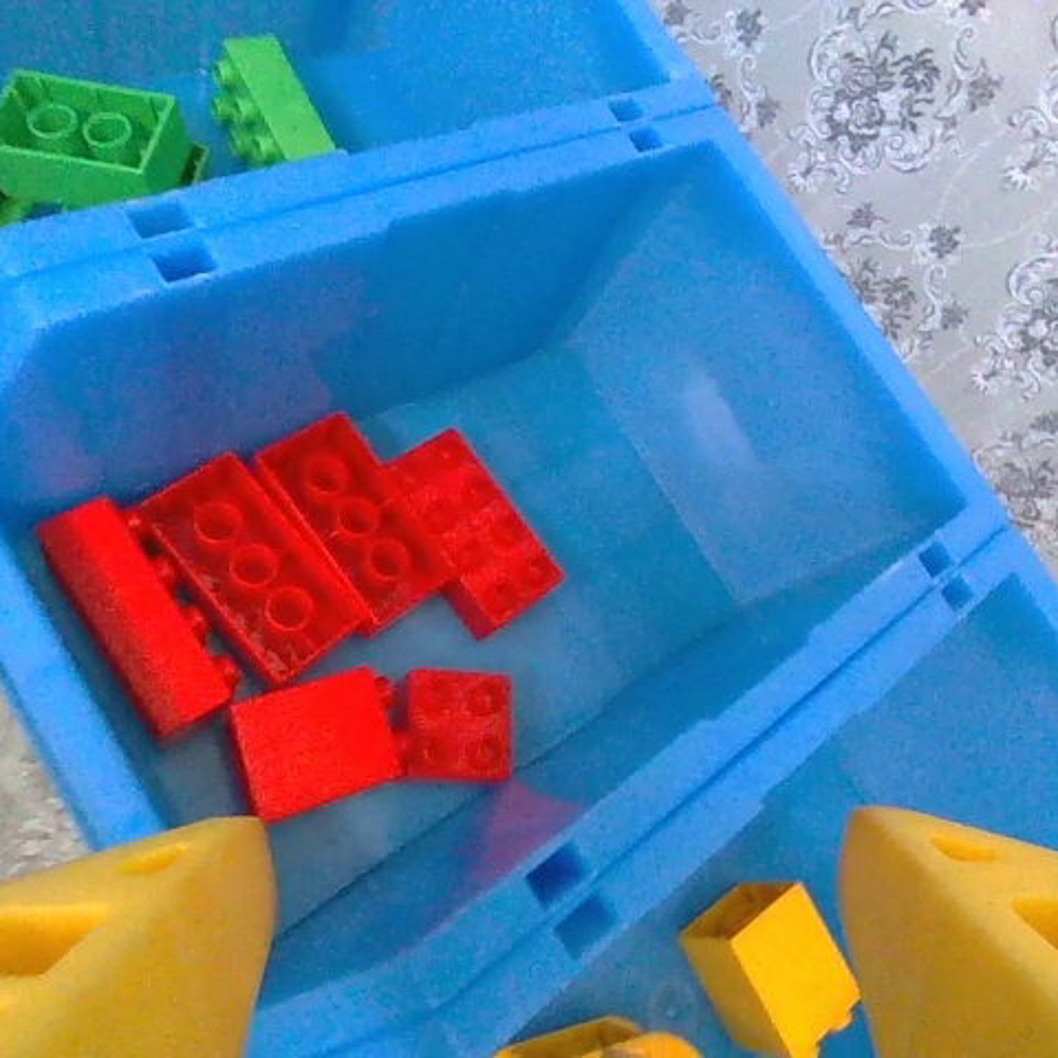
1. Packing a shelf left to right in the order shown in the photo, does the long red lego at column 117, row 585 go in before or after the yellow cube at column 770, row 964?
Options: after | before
before
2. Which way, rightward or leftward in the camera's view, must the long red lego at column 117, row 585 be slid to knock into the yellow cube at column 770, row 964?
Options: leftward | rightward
rightward
